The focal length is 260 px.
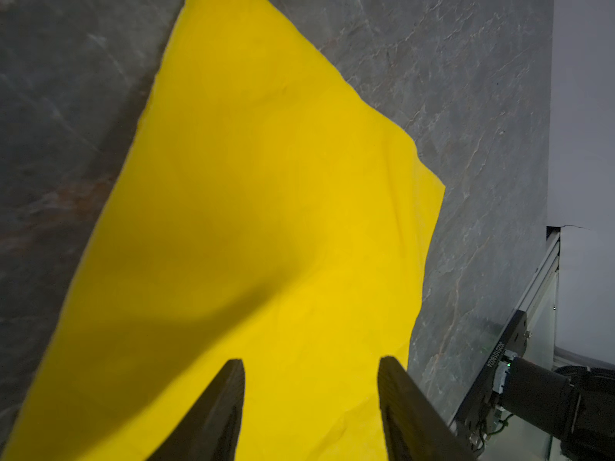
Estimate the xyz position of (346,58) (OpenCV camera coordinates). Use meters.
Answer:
(0.021, -0.086, 0.137)

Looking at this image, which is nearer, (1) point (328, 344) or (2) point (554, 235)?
(1) point (328, 344)

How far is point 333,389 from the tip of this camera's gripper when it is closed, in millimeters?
72

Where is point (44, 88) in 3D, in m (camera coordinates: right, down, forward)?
(-0.075, -0.038, 0.073)

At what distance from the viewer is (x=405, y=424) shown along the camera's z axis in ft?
0.23

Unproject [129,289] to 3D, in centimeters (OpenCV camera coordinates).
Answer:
(-6.1, 1.9, 8.8)

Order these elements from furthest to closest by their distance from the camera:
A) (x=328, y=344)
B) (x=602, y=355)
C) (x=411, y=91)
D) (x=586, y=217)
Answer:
1. (x=602, y=355)
2. (x=586, y=217)
3. (x=411, y=91)
4. (x=328, y=344)

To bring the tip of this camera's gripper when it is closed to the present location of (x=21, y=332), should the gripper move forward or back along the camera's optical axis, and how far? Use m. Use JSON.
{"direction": "back", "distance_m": 0.019}

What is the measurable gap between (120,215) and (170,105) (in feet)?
0.13

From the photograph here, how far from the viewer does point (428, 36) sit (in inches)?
7.02

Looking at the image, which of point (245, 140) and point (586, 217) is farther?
point (586, 217)

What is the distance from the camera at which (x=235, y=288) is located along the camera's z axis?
112mm

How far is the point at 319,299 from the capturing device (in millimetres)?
139

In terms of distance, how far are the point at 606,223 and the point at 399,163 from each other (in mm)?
524

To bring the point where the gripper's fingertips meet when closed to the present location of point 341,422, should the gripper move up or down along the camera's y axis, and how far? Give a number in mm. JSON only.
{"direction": "down", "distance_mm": 62}

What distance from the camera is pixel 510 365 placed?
32.0cm

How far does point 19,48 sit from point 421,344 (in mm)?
266

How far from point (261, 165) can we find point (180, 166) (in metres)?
0.03

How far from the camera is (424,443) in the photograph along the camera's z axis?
2.41 inches

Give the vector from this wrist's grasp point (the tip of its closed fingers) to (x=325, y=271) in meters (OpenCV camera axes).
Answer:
(0.011, -0.030, 0.043)

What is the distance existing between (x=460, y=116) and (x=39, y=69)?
0.26 metres

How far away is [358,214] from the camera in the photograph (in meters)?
0.15

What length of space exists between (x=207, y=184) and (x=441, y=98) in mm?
186

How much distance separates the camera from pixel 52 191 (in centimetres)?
7.6

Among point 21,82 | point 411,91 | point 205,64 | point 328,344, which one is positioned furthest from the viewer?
point 411,91

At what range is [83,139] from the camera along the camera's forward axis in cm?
7.9

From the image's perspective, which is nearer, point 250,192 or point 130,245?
point 130,245
